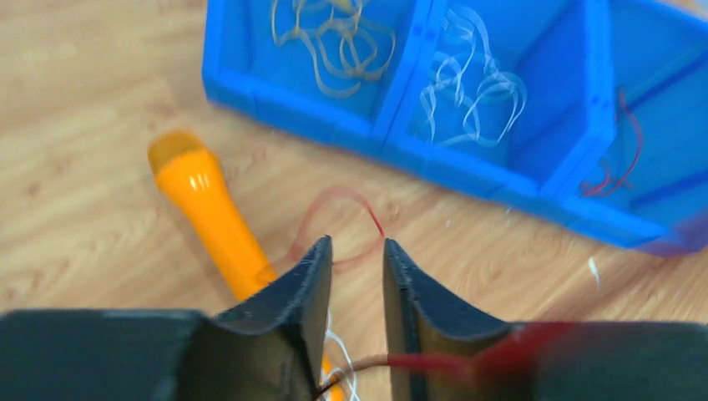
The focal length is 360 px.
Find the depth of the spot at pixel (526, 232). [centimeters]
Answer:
35.9 cm
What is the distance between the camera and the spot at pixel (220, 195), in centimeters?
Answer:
26.8 cm
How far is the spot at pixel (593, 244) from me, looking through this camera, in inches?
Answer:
14.6 in
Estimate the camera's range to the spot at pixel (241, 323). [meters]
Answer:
0.067 m
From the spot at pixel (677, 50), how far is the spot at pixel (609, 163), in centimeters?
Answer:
13.4 cm
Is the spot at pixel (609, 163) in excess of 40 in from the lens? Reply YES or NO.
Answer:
NO
